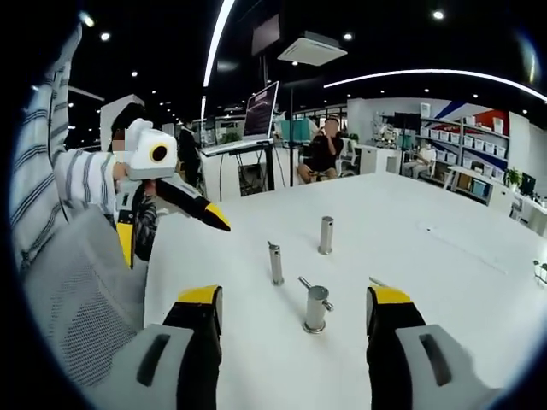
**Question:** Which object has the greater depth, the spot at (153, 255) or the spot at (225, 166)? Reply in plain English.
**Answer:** The spot at (225, 166) is further.

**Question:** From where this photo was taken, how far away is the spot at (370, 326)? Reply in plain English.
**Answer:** The spot at (370, 326) sits about 2.9 inches away.

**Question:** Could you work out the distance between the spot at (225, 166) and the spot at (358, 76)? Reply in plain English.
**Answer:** They're about 162.0 inches apart.

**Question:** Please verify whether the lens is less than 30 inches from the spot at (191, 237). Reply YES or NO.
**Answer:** YES

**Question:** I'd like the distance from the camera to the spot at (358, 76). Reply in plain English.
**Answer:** 133.3 inches or so.

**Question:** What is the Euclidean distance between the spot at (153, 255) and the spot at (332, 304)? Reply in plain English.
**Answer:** It's about 13.6 inches.

